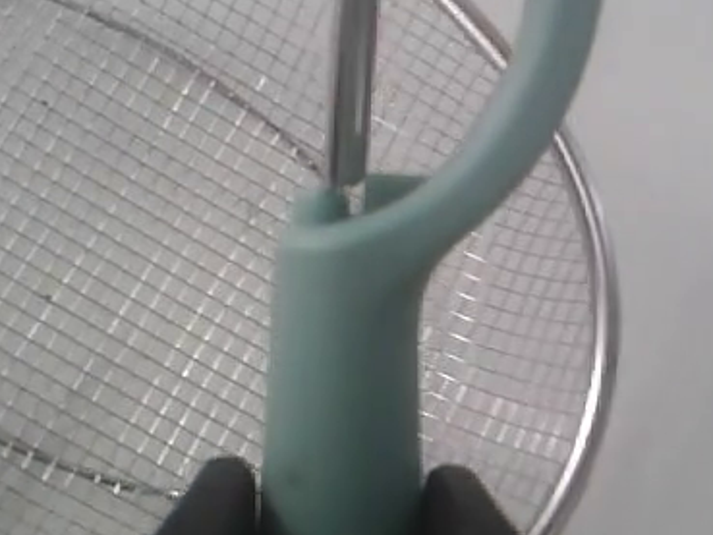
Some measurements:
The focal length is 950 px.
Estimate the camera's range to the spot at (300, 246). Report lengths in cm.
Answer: That's 10.6cm.
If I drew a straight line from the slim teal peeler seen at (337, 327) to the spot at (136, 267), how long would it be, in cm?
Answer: Estimated: 19.4cm.
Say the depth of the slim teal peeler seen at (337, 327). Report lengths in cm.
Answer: Close to 10.3cm.
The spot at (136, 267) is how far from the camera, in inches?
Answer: I'd estimate 11.3in.
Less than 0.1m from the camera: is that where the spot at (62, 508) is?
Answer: nope
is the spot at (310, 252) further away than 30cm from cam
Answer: nope
